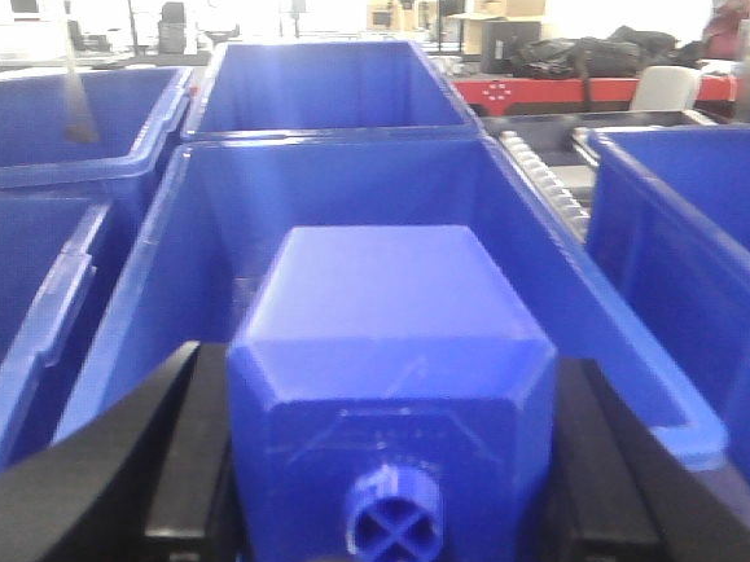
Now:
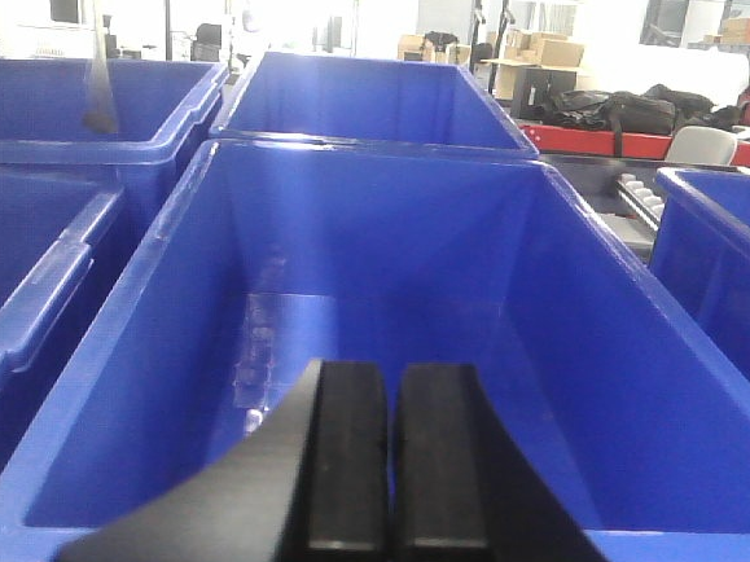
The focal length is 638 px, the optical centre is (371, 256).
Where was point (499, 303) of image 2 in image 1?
hidden
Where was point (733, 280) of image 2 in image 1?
[651, 227]
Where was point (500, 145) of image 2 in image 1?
[448, 121]
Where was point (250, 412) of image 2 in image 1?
hidden
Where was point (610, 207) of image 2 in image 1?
[568, 160]
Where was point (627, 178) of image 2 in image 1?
[581, 131]
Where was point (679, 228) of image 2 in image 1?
[611, 186]
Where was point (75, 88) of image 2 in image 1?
[53, 103]
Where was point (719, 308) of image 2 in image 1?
[642, 253]
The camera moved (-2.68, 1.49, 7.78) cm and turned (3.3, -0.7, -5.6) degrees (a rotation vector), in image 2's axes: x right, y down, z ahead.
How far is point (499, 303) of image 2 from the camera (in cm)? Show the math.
In image 1: hidden, so can't triangulate
Depth ≈ 71.3 cm
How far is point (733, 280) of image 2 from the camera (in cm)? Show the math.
In image 1: (651, 227)
Lens distortion: small
Corrected for the turn = (651, 227) rotated by (-3.3, 0.7, 5.6) degrees = (660, 292)
Parallax in x = 660 - 733 = -73 px
Pixels from centre = 660 - 371 = 289 px
Depth = (focal length × move right - pixels from centre × move ahead) / parallax = (638 × (-2.68) - 289 × 7.78) / (-73) = (-1709.84 - 2248.42) / (-73) = -3958.26 / (-73) = 54.2 cm
